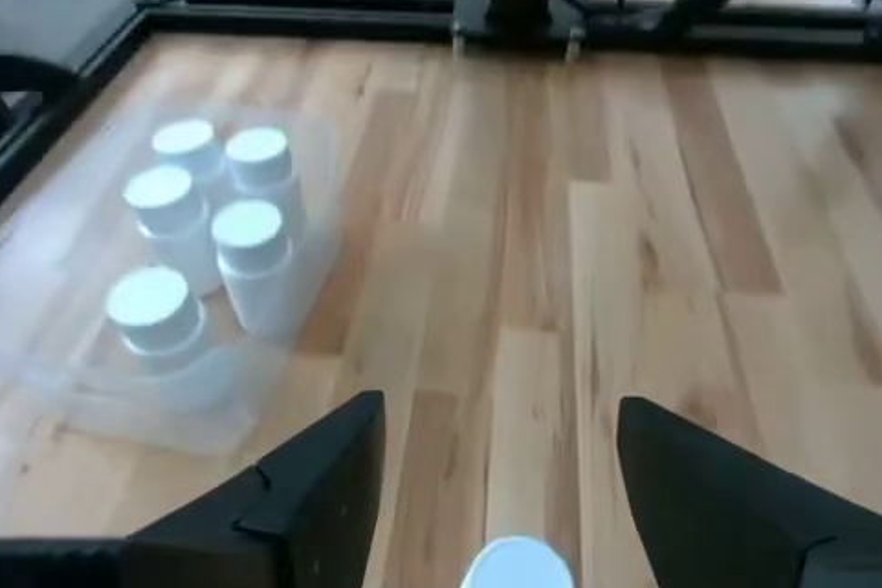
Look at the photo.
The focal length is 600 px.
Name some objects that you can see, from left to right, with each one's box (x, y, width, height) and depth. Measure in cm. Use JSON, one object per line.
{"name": "white bottle", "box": [105, 266, 128, 144], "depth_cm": 27.0}
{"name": "white bottle", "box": [123, 165, 99, 130], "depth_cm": 32.2}
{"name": "white bottle", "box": [150, 119, 74, 62], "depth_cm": 35.3}
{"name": "white bottle", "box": [211, 200, 81, 135], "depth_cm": 30.0}
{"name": "white bottle", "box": [226, 126, 80, 118], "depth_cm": 34.2}

